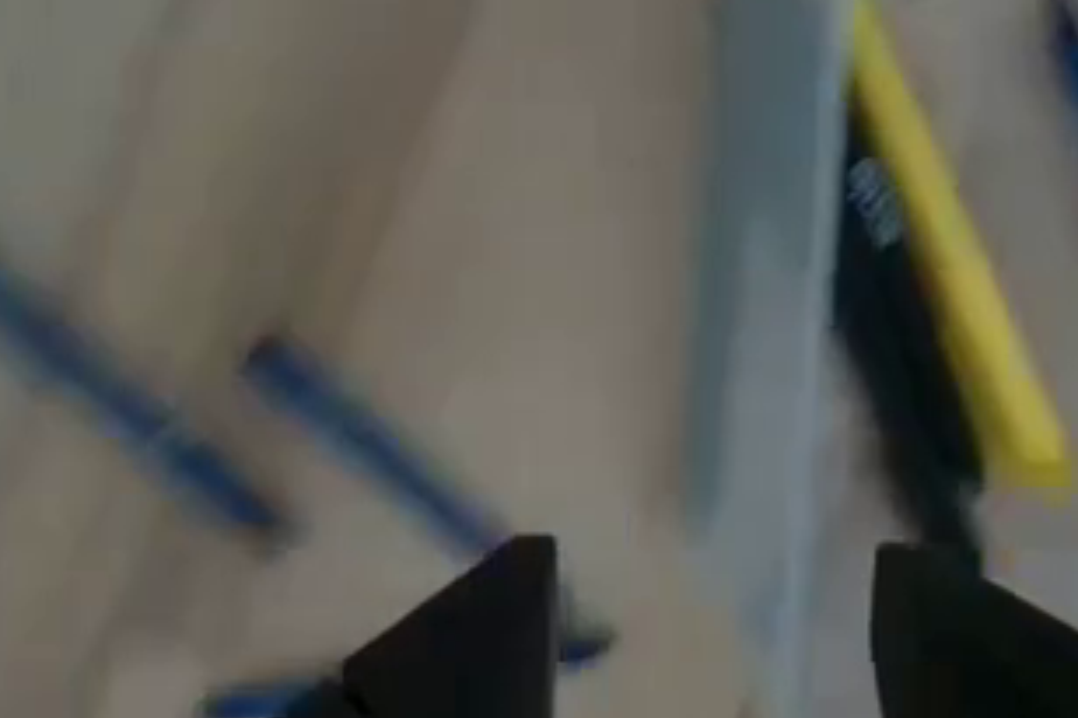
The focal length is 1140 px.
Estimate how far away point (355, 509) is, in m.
0.236
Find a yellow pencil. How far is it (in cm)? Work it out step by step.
Location: (1009, 401)
Edges: (850, 44), (1046, 486)
Apparent size = √((1046 − 850)² + (486 − 44)²) = 484 px
Actual size ≈ 11.4 cm
Distance from the camera = focal length × actual size ÷ apparent size = 1140 × 11.4 ÷ 484 = 26.9 cm
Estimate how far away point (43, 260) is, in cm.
21.1
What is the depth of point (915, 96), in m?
0.254
